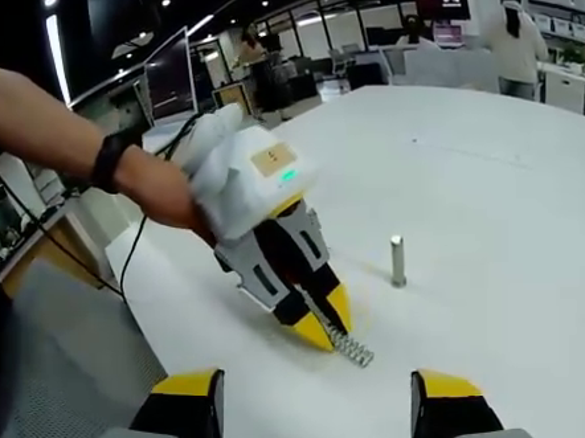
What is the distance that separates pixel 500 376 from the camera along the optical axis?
0.490ft

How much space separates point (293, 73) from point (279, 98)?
688mm

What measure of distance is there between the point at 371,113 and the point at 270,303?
724 mm

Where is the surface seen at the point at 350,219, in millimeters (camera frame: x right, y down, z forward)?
(78, -1, 374)

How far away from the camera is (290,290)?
0.21 meters

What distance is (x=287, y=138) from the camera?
750 millimetres

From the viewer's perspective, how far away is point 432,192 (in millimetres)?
371

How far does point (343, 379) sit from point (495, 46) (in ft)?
9.31

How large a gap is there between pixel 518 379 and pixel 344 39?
6.32 meters

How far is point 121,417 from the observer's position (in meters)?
0.21

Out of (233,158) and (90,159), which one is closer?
(233,158)

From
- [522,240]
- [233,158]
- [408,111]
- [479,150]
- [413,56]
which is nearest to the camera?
[233,158]

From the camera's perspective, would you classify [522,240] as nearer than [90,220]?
Yes

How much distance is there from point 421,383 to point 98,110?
6.82m

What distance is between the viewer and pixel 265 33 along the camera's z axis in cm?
511.4

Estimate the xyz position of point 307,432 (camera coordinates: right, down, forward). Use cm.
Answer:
(0.9, 16.2, 16.9)

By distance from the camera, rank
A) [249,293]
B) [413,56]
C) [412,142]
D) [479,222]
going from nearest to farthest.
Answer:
[249,293]
[479,222]
[412,142]
[413,56]

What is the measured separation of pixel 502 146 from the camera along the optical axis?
1.424ft

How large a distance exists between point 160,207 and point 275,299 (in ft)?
0.39

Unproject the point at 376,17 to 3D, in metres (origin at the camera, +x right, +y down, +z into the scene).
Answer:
(1.660, -4.385, 4.681)

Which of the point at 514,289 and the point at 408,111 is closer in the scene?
the point at 514,289

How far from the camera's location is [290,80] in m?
4.91

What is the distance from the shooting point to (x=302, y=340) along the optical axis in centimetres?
24.2
